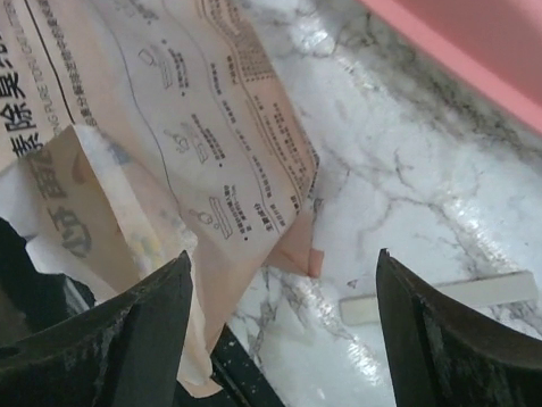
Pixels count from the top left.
Determine the distance from the surface at (151,354) to the surface at (305,395).
[A] 106 millimeters [B] 297 millimeters [C] 178 millimeters [D] 498 millimeters
B
Is the surface at (305,395) nearer the camera than the surface at (407,317), or is it the reverse?
[A] the surface at (305,395) [B] the surface at (407,317)
B
Of the surface at (401,140) and the surface at (151,354), is the latter farther from the camera?
[A] No [B] Yes
A
